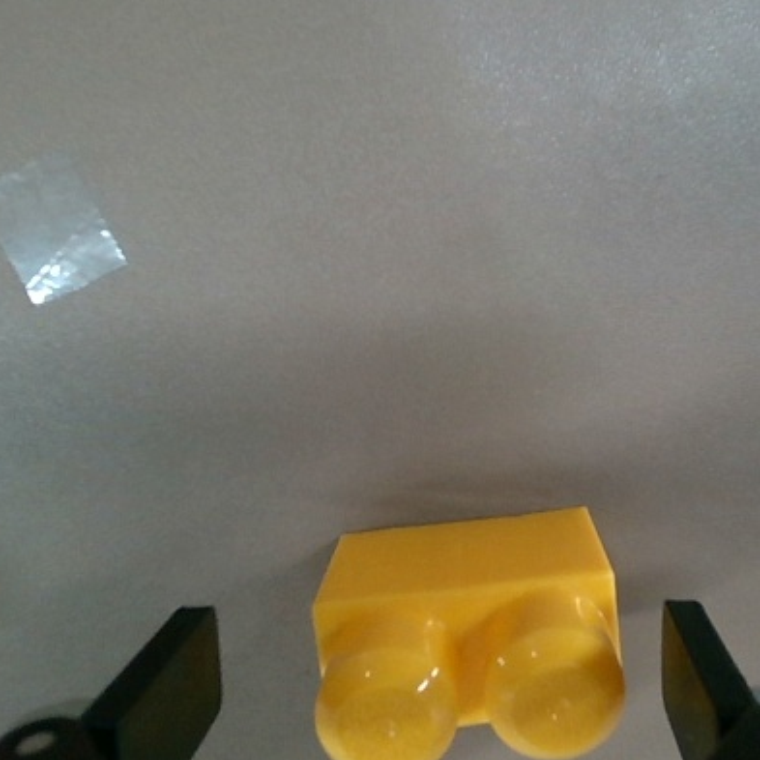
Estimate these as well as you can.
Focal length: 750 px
left/right distance from the fingertips to the yellow block near <470, 621>
Report lengths in millimetres. Answer: 6 to the right
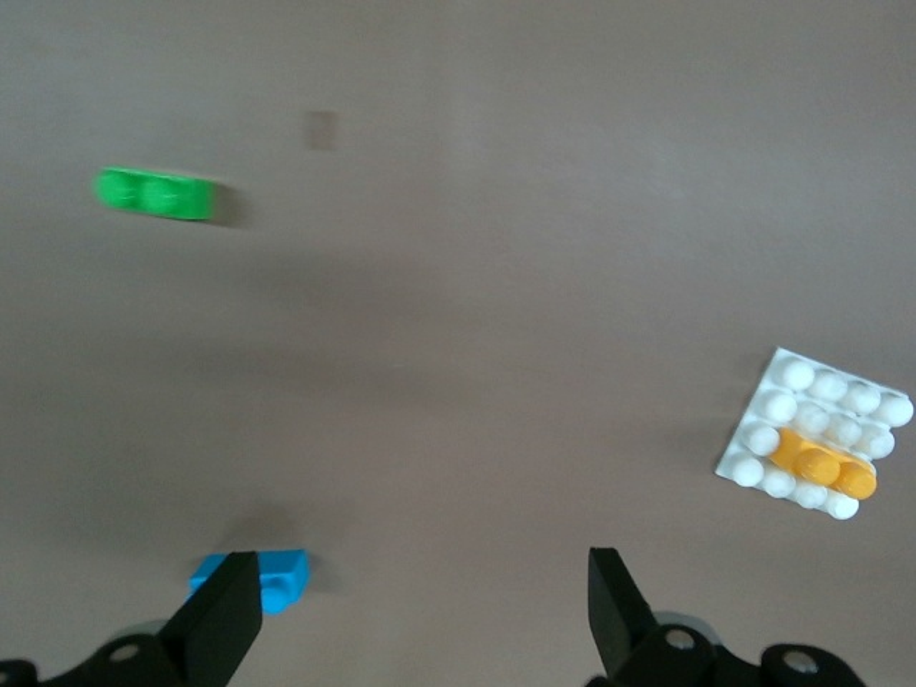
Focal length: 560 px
left/right distance from the fingertips to the green brick near <148, 192>
Report lengths in millimetres. Answer: 220 to the left
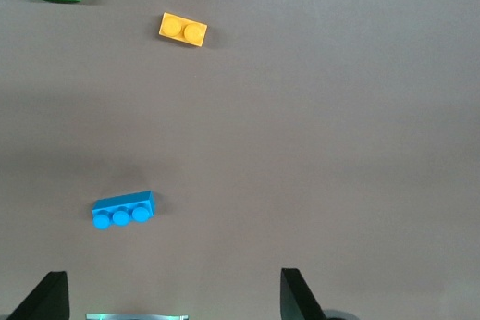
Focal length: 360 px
left/right distance from the fingertips to the blue brick near <120, 210>
Report lengths in millimetres. Answer: 117 to the left
